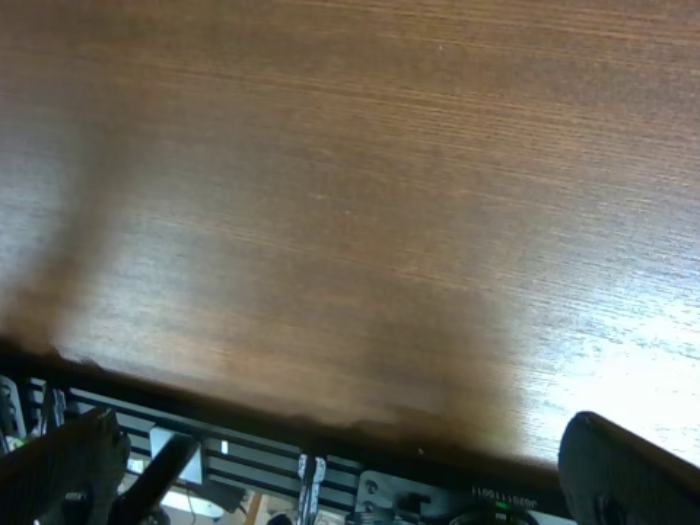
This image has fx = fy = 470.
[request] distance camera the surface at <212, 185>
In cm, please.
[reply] Around 31.7 cm.
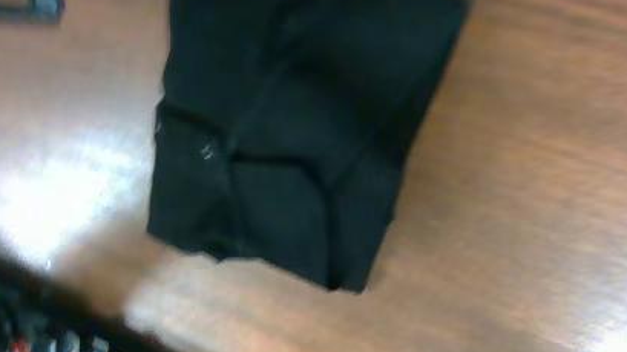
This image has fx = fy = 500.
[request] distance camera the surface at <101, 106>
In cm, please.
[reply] Around 40.0 cm.
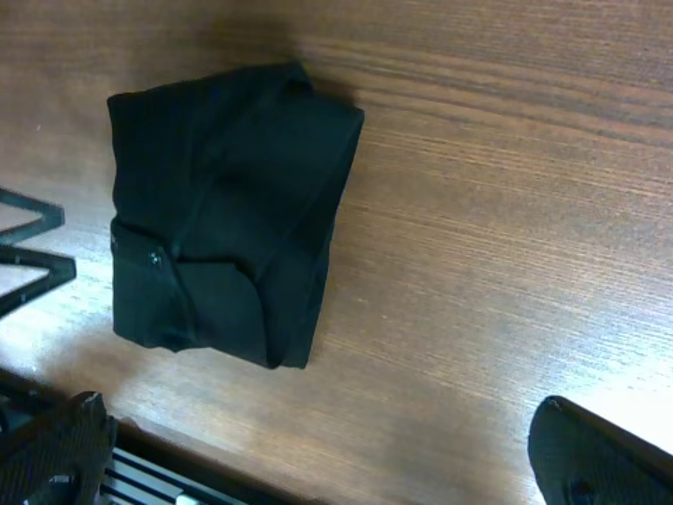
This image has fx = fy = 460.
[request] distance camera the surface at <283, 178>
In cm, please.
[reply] Around 28.7 cm.
